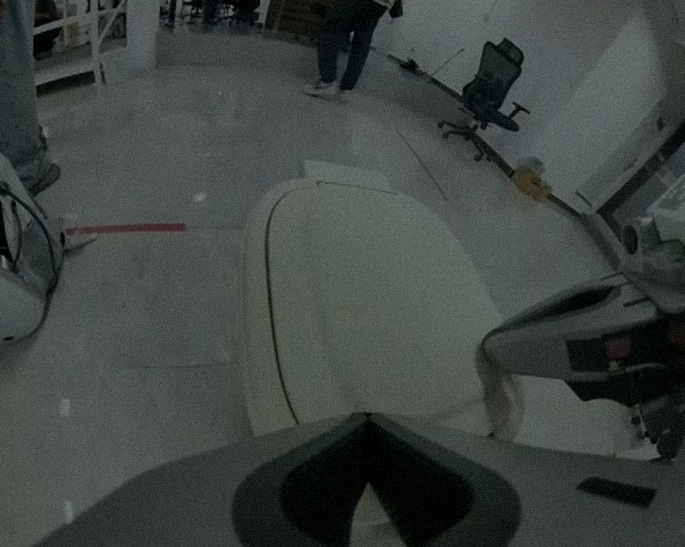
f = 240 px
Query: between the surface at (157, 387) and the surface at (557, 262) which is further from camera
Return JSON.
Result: {"result": "surface at (557, 262)"}
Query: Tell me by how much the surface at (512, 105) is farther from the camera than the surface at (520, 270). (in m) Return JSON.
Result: {"result_m": 0.901}
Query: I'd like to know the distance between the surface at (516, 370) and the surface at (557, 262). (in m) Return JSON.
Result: {"result_m": 1.880}
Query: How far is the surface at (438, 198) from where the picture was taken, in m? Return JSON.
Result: {"result_m": 1.175}
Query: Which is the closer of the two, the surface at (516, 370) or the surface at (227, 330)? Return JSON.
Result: {"result": "surface at (516, 370)"}
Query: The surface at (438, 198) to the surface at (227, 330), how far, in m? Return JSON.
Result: {"result_m": 1.136}
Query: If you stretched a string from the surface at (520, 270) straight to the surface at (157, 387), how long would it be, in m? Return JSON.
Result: {"result_m": 1.481}
